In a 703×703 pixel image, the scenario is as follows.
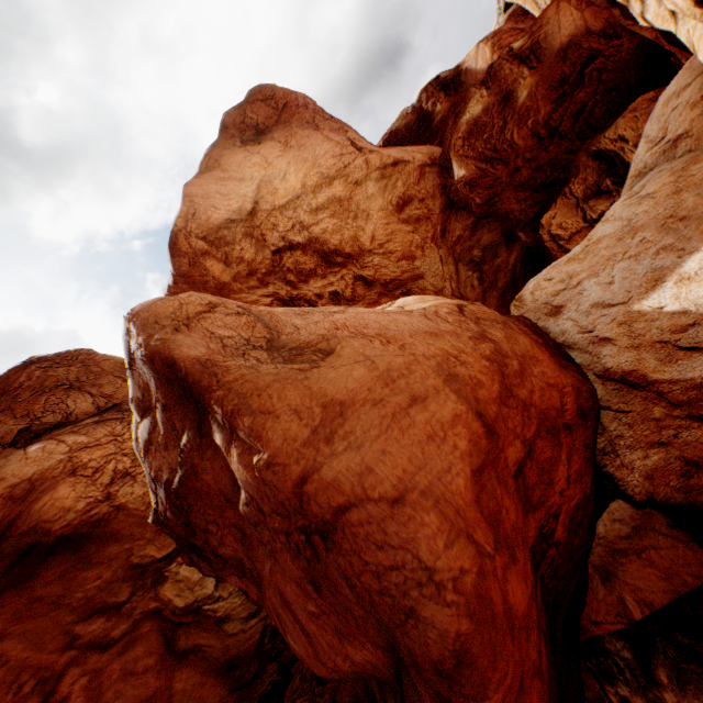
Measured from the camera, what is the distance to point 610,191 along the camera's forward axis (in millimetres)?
12617

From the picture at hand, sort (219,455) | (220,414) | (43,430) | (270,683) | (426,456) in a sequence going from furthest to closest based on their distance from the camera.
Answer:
(43,430) → (270,683) → (219,455) → (220,414) → (426,456)

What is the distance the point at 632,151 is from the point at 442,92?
84.6 ft

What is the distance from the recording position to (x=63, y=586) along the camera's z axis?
1052 cm

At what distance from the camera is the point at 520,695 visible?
4008mm

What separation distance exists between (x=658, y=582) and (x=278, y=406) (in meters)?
10.4

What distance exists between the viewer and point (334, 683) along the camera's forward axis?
660 cm

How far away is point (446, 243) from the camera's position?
18406 millimetres

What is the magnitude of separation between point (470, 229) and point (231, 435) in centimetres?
1782

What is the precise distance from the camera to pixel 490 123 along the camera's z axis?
16.5 m

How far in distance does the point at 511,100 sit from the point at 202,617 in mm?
23593

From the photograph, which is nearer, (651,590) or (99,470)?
(651,590)

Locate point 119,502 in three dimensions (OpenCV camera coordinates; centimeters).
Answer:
(-835, 543, 1263)

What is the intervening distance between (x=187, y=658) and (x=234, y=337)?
34.1 ft

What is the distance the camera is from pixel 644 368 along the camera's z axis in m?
7.35

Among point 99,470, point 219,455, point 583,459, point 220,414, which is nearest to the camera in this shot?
point 220,414

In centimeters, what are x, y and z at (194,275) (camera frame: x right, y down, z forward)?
(-847, -413, 1902)

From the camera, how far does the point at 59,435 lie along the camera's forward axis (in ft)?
48.2

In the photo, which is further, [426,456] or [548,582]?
[548,582]

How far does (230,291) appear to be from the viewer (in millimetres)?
19641

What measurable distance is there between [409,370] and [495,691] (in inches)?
130

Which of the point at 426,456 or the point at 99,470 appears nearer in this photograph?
the point at 426,456

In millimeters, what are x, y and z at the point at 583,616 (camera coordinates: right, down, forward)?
(6041, 6898, 9141)
